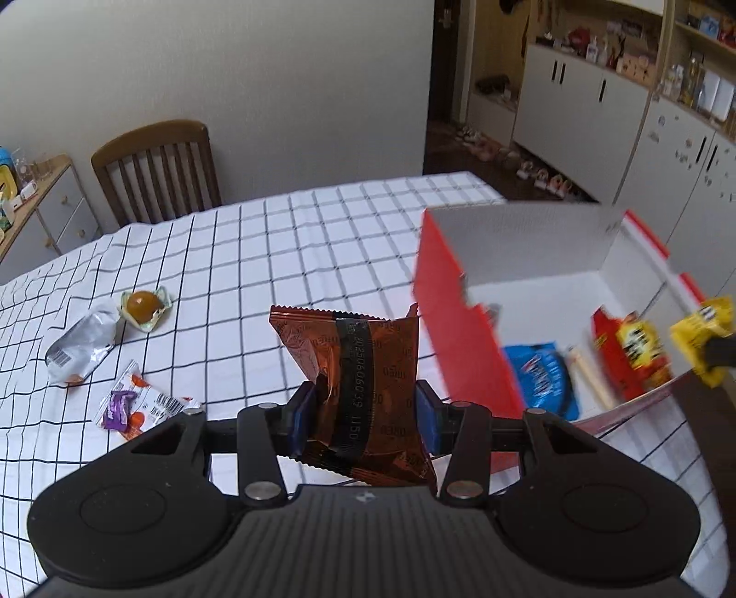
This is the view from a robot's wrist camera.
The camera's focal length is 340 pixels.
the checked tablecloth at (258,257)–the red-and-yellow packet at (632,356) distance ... 43 centimetres
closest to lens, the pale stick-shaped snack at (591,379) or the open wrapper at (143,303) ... The pale stick-shaped snack
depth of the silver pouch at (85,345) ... 29 centimetres
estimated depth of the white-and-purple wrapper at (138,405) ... 25 centimetres
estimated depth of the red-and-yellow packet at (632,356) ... 24 centimetres
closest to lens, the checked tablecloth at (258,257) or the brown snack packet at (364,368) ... The brown snack packet
